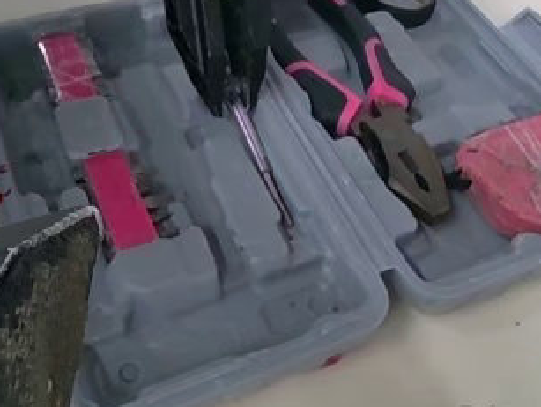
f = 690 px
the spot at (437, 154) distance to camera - 29.2 cm
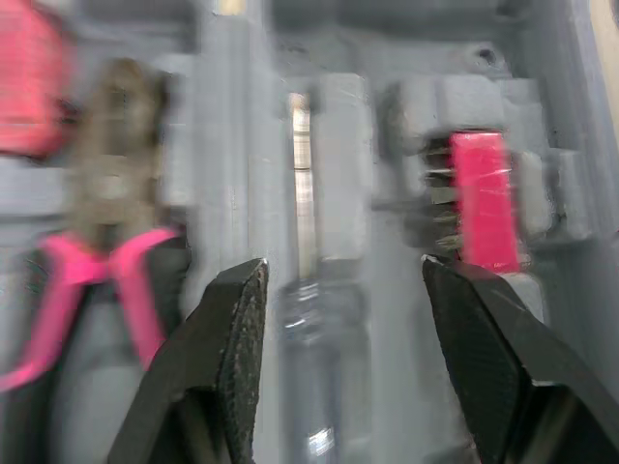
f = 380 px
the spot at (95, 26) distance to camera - 12.2 cm
